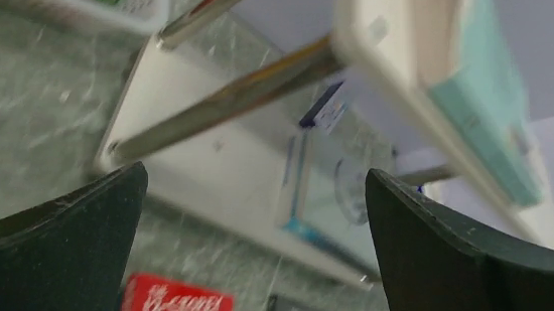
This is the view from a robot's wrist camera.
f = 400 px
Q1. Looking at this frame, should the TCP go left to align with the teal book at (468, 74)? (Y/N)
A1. N

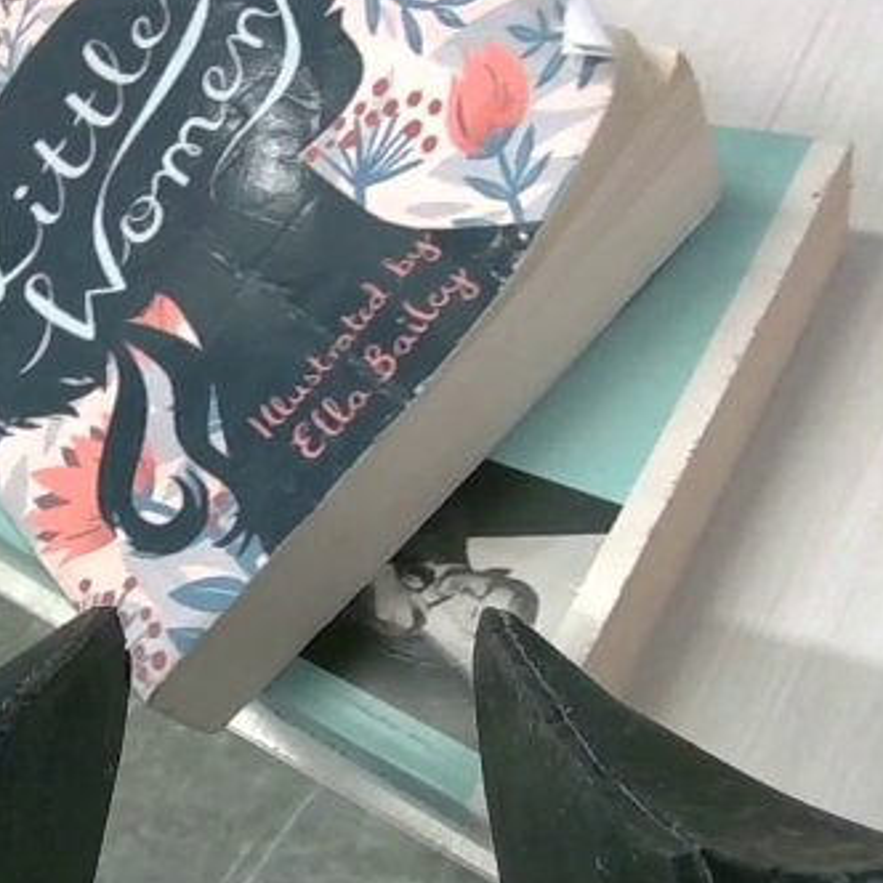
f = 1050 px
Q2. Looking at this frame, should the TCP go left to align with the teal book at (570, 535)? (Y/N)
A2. N

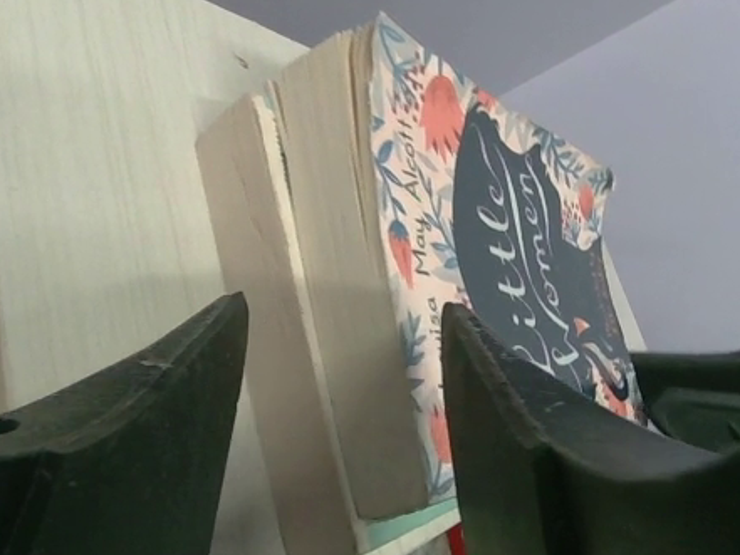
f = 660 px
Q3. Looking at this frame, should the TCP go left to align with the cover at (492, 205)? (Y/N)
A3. N

